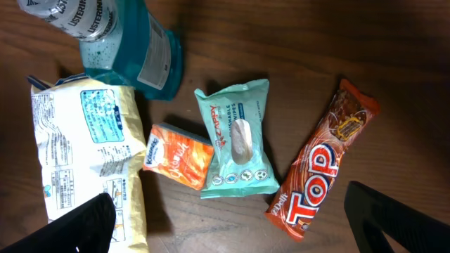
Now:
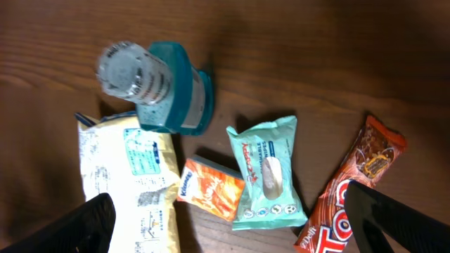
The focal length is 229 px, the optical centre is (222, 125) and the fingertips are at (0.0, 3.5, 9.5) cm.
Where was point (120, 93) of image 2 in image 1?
[42, 11]
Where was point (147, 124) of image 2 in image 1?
[92, 67]
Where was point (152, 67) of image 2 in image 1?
out of view
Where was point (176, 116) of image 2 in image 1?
[128, 62]
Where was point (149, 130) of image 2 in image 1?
[96, 77]
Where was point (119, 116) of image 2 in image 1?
[76, 78]
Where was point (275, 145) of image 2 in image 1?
[245, 107]
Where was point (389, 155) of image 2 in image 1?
[362, 118]
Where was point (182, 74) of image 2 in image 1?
[132, 12]
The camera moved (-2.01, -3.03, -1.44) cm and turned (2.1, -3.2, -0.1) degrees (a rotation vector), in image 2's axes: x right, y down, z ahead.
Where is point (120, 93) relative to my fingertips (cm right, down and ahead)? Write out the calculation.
In image 1: (42, 11)
Lens distortion: small
With the camera's turn undone = (42, 11) rotated by (-2.1, 3.2, 0.1) degrees = (65, 25)
Parallax in y = 25 − 93 = -68 px
Pixels from centre = 25 − 125 = -100 px
Depth = (focal length × move down − pixels from centre × move ahead) ÷ parallax = (229 × (-3.03) − (-100) × (-1.44)) ÷ (-68) = (-693.87 − 144) ÷ (-68) = -837.87 ÷ (-68) = 12.3 cm
Right of the camera = (x − centre x) × depth ÷ focal length = (120 − 222) × 12.3 ÷ 229 = -5.5 cm
Down from the camera = (y − centre y) × depth ÷ focal length = (93 − 125) × 12.3 ÷ 229 = -1.7 cm
From the fingertips = (right, down, depth) − fingertips = (-5.5, -1.7, 12.3) − (0.0, 3.5, 9.5) = (-5.5, -5.2, 2.8) cm
Is that point where the fingertips would close? no
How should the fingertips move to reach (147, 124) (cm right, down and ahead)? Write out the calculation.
In image 1: (92, 67)
Lens distortion: small
With the camera's turn undone = (92, 67) rotated by (-2.1, 3.2, 0.1) degrees = (109, 77)
Parallax in y = 77 − 124 = -47 px
Pixels from centre = 77 − 125 = -48 px
Depth = (focal length × move down − pixels from centre × move ahead) ÷ parallax = (229 × (-3.03) − (-48) × (-1.44)) ÷ (-47) = (-693.87 − 69.12) ÷ (-47) = -762.99 ÷ (-47) = 16.2 cm
Right of the camera = (x − centre x) × depth ÷ focal length = (147 − 222) × 16.2 ÷ 229 = -5.3 cm
Down from the camera = (y − centre y) × depth ÷ focal length = (124 − 125) × 16.2 ÷ 229 = -0.1 cm
From the fingertips = (right, down, depth) − fingertips = (-5.3, -0.1, 16.2) − (0.0, 3.5, 9.5) = (-5.3, -3.6, 6.7) cm
Is that point where the fingertips would close? no
